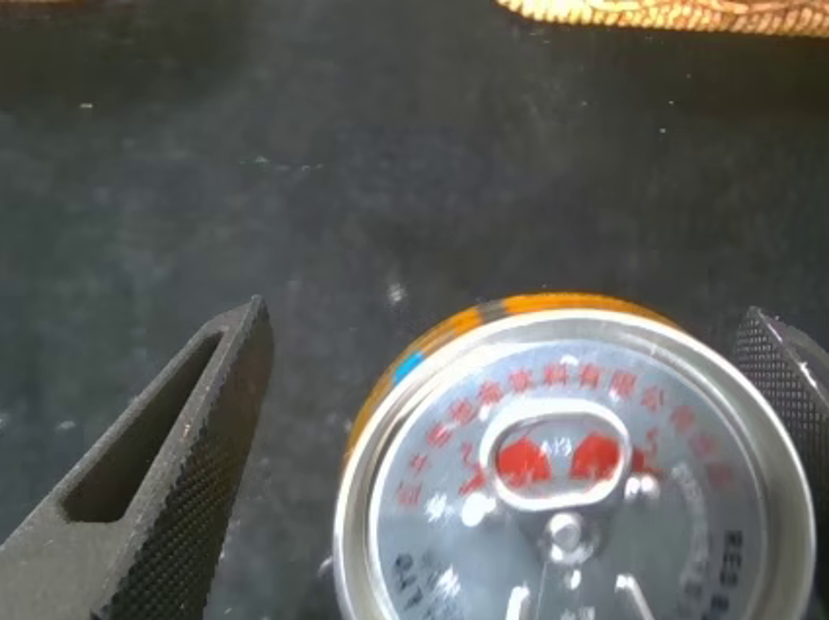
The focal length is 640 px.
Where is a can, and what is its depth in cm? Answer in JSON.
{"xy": [572, 527], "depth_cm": 7.7}
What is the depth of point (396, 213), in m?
0.164
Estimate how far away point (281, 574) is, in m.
0.171
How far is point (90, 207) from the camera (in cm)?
16.8
